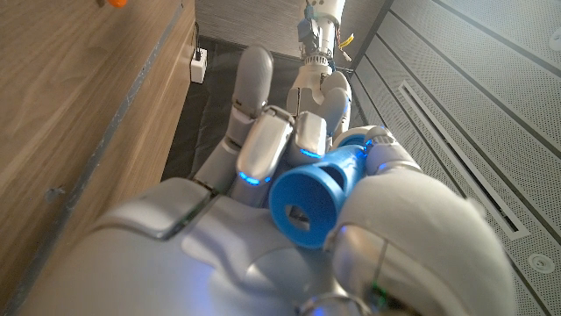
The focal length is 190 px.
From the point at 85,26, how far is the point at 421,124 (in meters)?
1.420

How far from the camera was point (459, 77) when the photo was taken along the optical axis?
100.3cm

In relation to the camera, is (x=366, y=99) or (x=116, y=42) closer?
(x=116, y=42)

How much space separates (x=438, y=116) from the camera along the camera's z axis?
1071 mm

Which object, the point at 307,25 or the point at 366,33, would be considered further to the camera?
the point at 366,33

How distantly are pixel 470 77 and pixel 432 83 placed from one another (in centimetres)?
16.6

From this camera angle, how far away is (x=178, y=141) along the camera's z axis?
60.4 cm

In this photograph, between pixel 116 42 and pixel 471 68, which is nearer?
pixel 116 42

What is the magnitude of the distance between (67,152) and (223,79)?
71.2cm

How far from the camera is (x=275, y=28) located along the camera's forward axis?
1429 mm

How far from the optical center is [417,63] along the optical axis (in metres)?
1.200

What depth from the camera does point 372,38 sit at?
1.551 metres

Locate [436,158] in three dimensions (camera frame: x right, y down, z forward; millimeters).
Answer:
(874, -22, 1062)

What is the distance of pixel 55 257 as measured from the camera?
0.664 ft

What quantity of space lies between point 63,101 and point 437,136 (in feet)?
4.612

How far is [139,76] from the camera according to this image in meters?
0.364

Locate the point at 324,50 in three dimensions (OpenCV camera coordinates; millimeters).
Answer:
(76, -165, 308)

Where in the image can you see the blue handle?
[317,197]
